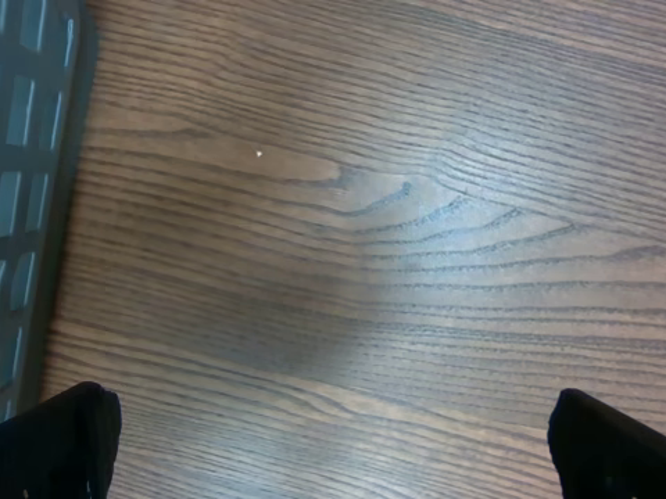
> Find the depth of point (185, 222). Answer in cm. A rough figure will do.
25 centimetres
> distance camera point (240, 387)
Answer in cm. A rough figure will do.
26 centimetres
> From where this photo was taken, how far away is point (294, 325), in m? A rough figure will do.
0.25 metres
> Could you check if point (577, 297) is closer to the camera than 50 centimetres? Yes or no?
yes
